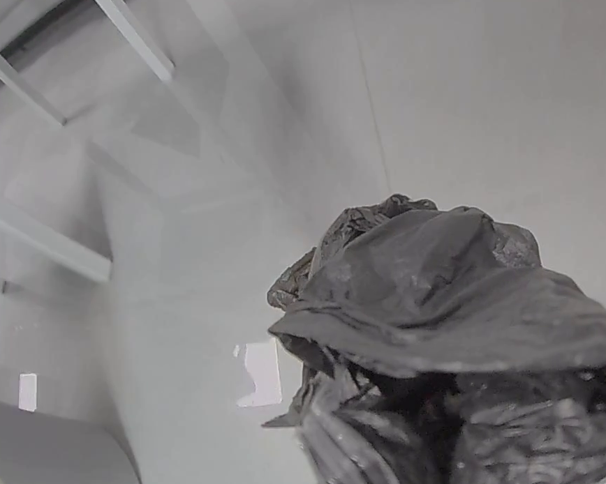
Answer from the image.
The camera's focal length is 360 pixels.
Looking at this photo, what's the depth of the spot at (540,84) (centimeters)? 47.2 centimeters.
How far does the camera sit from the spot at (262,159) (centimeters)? 62.1 centimeters.
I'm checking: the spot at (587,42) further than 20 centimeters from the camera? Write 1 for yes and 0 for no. 1
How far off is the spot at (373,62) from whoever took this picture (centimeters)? 64.8 centimeters.
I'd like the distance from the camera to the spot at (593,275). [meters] 0.324 meters.
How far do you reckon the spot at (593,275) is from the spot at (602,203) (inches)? 4.2 inches.
